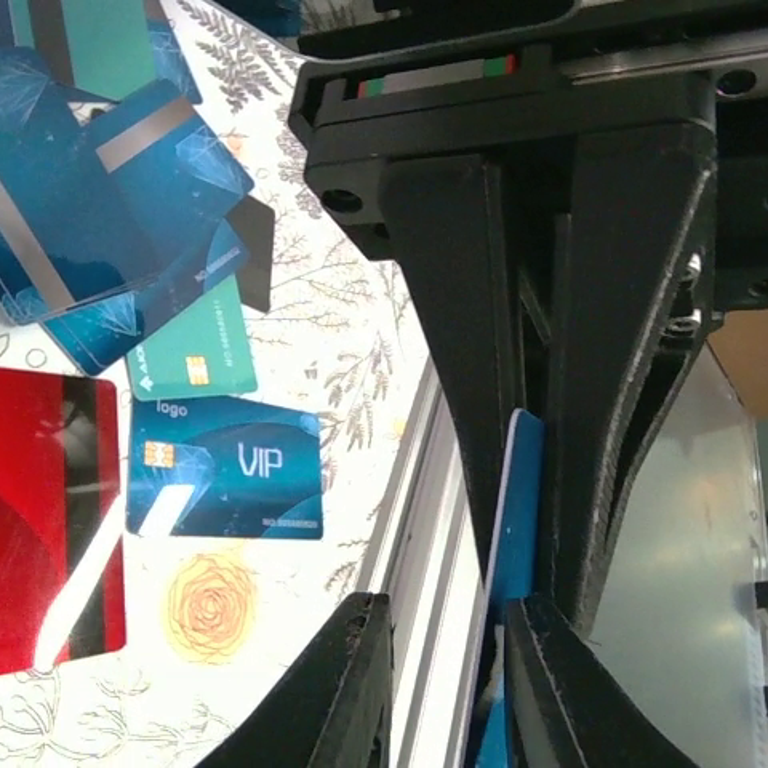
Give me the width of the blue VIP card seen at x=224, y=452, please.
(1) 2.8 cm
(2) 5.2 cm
2
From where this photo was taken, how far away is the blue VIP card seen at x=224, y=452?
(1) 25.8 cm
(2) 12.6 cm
1
